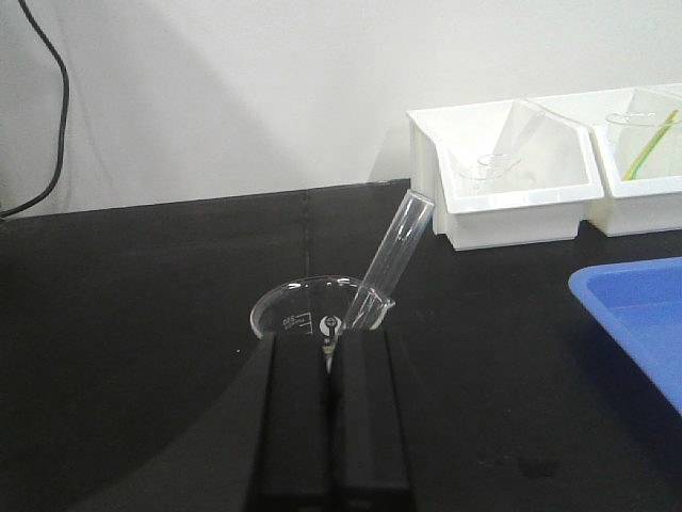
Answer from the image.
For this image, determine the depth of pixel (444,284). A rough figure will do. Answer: Roughly 20 inches from the viewpoint.
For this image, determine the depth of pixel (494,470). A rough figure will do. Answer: Roughly 12 inches from the viewpoint.
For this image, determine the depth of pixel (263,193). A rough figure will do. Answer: Roughly 31 inches from the viewpoint.
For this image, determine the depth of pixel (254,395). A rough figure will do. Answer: Roughly 3 inches from the viewpoint.
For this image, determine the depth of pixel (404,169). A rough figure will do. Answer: Roughly 31 inches from the viewpoint.
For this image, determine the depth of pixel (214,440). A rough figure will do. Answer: Roughly 3 inches from the viewpoint.
